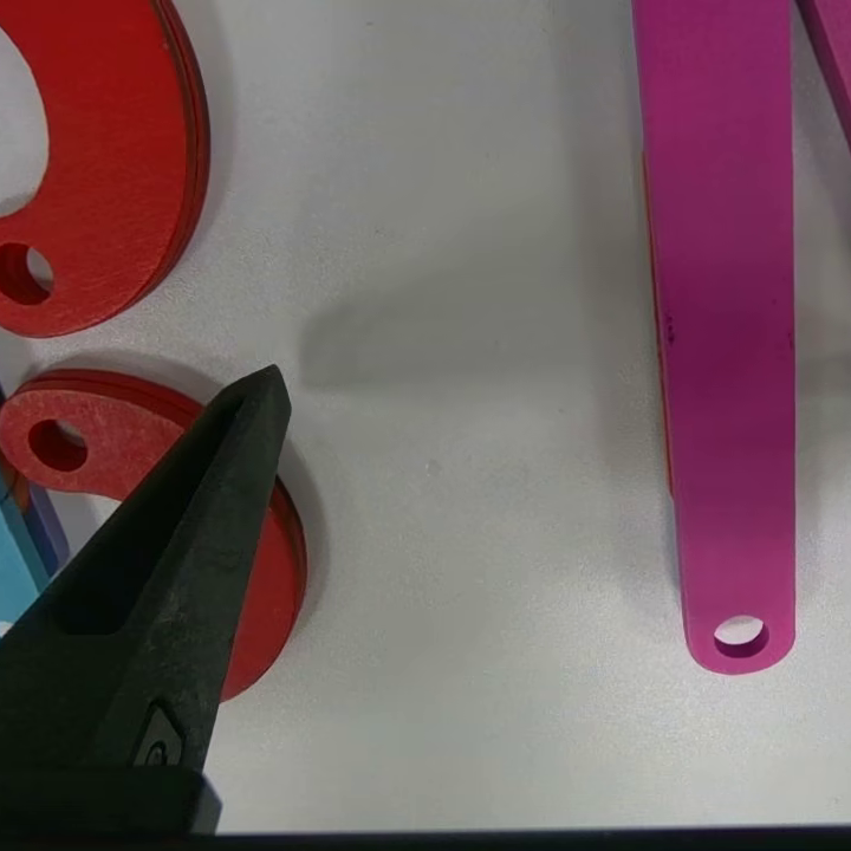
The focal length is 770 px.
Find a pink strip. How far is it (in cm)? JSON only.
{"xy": [710, 43], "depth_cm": 10.1}
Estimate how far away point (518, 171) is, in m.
0.116
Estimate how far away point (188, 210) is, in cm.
11.5
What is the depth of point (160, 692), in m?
0.076
